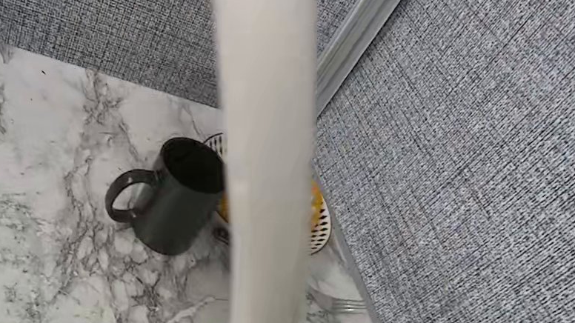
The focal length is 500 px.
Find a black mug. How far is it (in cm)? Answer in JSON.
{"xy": [170, 211], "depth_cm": 51.9}
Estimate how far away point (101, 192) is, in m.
0.575
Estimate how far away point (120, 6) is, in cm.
71.7
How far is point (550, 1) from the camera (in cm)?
58.0
